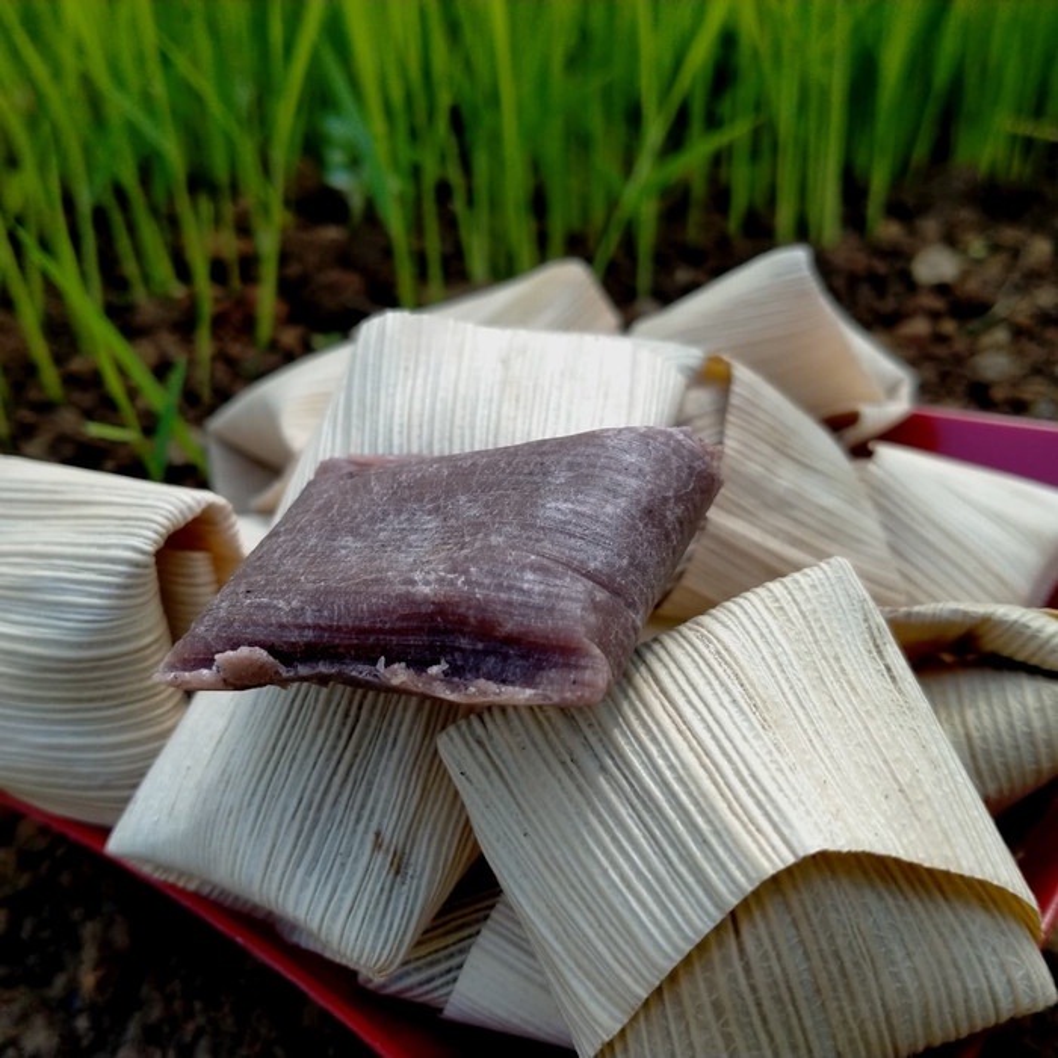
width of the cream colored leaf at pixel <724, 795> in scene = 6 cm
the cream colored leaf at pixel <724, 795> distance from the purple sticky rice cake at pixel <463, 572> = 4 cm
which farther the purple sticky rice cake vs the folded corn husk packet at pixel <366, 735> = The folded corn husk packet
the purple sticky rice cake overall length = 7 cm
